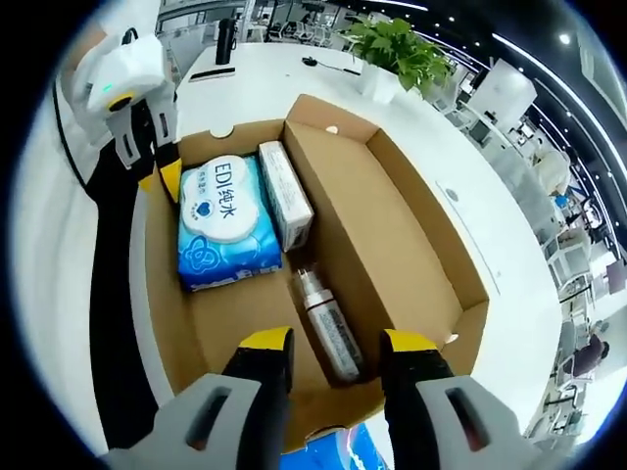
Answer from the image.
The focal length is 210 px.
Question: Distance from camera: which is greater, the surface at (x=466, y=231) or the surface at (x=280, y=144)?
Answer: The surface at (x=466, y=231).

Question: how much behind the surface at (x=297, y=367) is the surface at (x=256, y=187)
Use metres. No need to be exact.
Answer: 0.03 m.

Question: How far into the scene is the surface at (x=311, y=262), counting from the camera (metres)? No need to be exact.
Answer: 0.23 m.

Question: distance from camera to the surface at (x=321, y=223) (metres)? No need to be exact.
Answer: 0.19 m.

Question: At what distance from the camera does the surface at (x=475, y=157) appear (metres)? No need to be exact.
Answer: 0.66 m.

